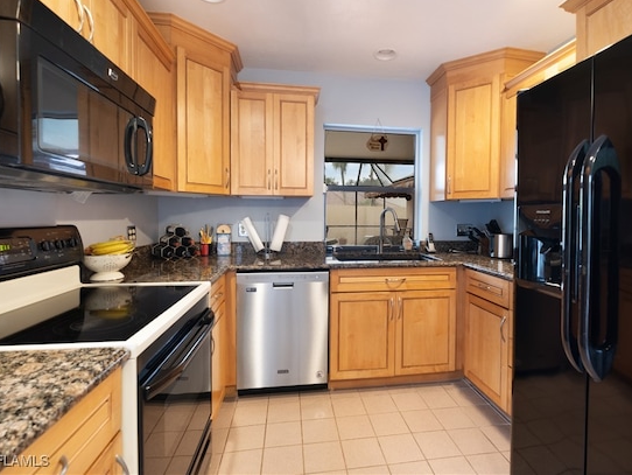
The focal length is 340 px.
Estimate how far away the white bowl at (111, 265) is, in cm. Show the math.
Opposite edges: (83, 261), (131, 259)
Real size ≈ 23.6 cm
Apparent size = √((131 - 83)² + (261 - 259)²) = 48 px
Distance from the camera = focal length × real size / apparent size = 340 × 23.6 / 48 = 167.2 cm
